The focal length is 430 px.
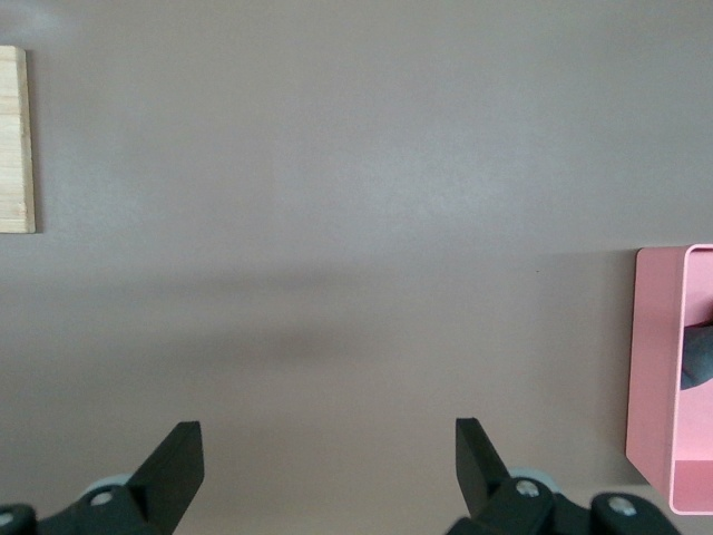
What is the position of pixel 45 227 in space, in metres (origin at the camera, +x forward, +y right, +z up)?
(0.582, -0.428, 0.056)

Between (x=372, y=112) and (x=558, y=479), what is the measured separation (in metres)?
0.573

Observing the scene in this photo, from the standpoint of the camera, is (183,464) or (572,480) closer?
(183,464)

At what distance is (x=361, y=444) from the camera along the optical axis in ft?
1.987

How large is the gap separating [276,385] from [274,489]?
155mm

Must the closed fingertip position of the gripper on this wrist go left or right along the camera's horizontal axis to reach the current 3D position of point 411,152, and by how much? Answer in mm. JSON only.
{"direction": "right", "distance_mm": 80}

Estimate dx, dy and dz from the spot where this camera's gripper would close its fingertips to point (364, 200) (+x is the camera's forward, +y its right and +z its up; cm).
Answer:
(41.1, 1.8, 15.2)

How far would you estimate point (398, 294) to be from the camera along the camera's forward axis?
1.923 feet

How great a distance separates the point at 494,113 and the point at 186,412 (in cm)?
58.6

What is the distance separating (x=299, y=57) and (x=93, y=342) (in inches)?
18.91

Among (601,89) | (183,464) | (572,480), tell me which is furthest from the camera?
(572,480)

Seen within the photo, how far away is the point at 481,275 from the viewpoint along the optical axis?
0.583m

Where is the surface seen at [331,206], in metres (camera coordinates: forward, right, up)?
(0.576, -0.037, 0.083)

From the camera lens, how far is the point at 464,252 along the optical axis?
58.0 cm

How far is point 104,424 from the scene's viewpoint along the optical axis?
607 millimetres

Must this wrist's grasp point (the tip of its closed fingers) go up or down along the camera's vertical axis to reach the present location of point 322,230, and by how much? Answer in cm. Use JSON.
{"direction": "up", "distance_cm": 11.2}

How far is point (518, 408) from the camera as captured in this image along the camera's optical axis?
59.9cm

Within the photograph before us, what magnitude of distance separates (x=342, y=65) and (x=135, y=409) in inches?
21.72

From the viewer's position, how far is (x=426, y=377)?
59.6cm

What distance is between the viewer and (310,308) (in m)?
0.589

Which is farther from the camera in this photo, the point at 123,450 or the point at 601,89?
the point at 123,450

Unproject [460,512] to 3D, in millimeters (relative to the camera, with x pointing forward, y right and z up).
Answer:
(613, 145, -348)

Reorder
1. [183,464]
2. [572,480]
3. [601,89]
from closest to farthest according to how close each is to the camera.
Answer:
[183,464], [601,89], [572,480]

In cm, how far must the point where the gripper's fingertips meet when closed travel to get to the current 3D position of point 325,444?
48.2

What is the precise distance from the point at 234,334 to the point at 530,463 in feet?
1.489

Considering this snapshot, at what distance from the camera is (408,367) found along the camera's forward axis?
595 millimetres

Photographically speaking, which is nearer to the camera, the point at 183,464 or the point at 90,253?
the point at 183,464
